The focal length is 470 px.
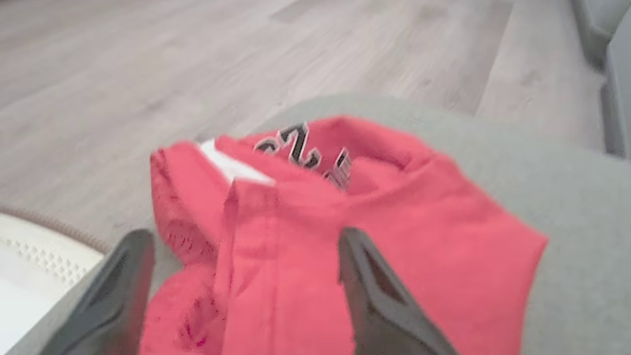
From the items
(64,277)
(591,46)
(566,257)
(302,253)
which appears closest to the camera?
(302,253)

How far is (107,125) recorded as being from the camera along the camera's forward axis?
3.141ft

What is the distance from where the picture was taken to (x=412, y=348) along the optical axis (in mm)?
76

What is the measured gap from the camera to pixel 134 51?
125.8 centimetres

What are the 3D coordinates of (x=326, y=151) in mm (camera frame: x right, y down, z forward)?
(5, -14, 262)

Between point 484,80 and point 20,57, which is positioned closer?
point 20,57

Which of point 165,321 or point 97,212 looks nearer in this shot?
point 165,321

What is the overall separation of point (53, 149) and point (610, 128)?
3.900 ft

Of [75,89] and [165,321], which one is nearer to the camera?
[165,321]

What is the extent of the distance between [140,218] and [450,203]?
2.117 feet

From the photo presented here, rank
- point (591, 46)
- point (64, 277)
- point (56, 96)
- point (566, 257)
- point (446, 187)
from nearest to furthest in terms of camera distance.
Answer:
point (446, 187)
point (566, 257)
point (64, 277)
point (56, 96)
point (591, 46)

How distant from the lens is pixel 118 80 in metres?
1.113

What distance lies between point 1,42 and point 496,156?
53.29 inches

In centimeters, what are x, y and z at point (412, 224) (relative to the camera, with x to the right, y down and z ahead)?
(3.8, 1.9, 19.2)

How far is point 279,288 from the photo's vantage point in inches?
6.70

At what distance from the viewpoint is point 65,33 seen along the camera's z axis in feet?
4.223

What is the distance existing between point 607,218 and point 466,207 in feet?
0.458

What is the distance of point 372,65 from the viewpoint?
4.578 feet

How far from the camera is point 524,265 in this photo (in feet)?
0.601

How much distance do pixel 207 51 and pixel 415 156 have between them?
120.6 centimetres

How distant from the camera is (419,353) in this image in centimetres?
7.5

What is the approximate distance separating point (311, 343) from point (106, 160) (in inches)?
32.17

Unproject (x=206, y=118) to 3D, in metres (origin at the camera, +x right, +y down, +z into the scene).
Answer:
(-0.245, -0.133, 1.037)
